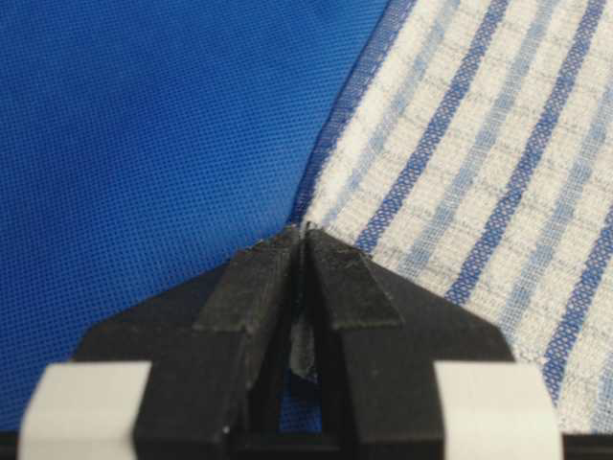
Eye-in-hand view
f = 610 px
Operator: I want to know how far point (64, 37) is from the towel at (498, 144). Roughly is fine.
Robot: approximately 13 cm
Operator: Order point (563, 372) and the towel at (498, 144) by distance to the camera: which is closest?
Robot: point (563, 372)
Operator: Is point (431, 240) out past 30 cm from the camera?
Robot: no
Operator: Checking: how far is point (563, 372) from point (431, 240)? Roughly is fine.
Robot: approximately 7 cm
